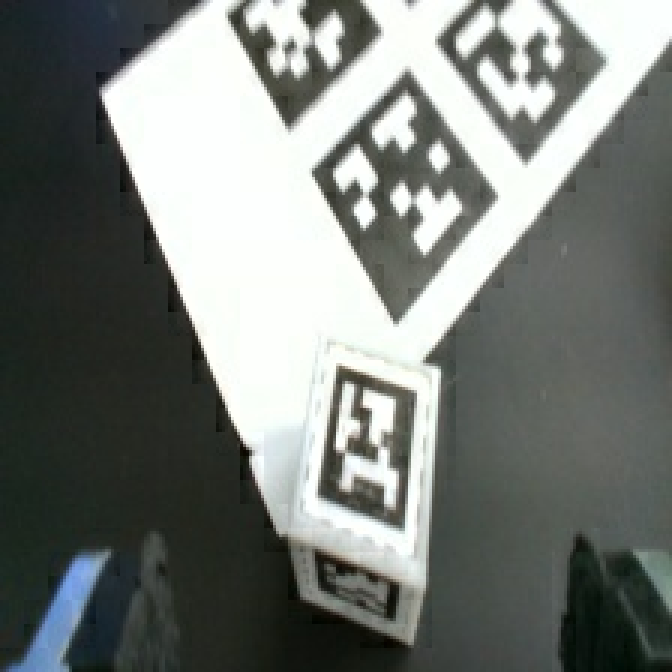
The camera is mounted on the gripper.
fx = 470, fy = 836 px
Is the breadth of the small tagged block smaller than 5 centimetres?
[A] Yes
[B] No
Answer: [A] Yes
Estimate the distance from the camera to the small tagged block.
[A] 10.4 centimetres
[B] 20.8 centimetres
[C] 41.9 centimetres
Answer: [A] 10.4 centimetres
